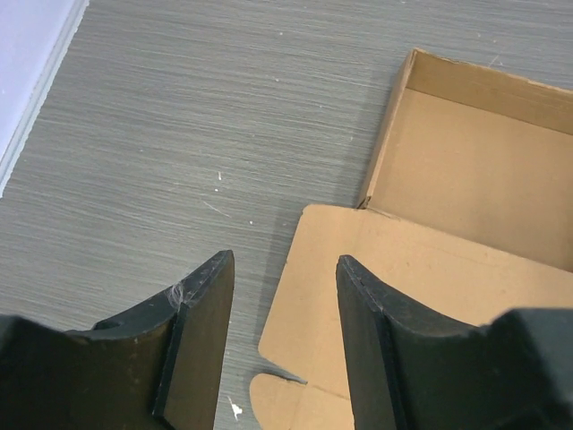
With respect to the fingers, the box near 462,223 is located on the right.
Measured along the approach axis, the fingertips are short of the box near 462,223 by 6.2 inches.
